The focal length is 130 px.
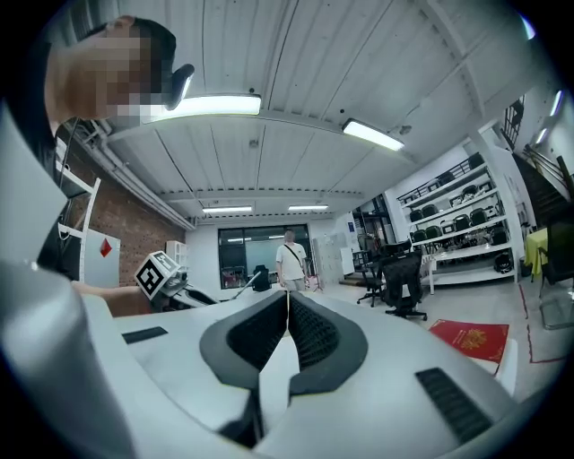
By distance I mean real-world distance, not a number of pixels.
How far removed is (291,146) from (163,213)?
372.3 cm

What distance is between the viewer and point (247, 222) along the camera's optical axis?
508.7 centimetres

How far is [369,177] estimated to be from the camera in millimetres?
3233

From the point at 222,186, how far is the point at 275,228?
9.710 feet

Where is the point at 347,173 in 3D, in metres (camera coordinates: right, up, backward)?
(1.421, 1.245, -2.979)

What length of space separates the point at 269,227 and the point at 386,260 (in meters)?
4.434

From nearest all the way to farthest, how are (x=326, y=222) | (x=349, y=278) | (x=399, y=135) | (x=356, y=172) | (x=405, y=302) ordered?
(x=405, y=302), (x=399, y=135), (x=356, y=172), (x=349, y=278), (x=326, y=222)

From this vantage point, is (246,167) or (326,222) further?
(326,222)

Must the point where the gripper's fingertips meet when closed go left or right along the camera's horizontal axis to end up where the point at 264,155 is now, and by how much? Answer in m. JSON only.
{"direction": "left", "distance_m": 0.411}

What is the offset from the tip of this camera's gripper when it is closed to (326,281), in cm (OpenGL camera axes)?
(142.7, -199.3, -455.5)

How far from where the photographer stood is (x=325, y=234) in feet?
17.031

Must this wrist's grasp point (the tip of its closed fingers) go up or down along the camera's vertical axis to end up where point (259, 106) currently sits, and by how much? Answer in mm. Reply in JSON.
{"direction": "up", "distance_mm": 1175}

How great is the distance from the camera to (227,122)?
1254 mm

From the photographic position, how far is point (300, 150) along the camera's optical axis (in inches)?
85.05

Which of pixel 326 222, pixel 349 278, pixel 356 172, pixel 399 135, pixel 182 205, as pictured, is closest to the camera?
pixel 399 135

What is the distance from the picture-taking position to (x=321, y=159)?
7.968ft

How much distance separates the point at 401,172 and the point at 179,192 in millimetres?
5621

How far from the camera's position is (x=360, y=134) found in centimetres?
143.7

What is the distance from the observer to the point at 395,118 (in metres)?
1.457

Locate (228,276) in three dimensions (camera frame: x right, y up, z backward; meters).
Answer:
(-2.168, -1.857, -4.499)

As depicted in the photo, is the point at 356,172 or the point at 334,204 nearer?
the point at 356,172

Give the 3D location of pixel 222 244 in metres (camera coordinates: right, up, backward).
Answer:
(-2.423, -0.704, -4.717)

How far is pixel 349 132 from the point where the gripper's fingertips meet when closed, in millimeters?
1943

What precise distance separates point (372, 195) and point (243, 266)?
5.102 metres

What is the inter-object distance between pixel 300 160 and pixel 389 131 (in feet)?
5.629

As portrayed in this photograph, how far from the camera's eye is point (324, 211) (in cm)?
508.8

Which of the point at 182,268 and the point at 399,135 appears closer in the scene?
the point at 399,135
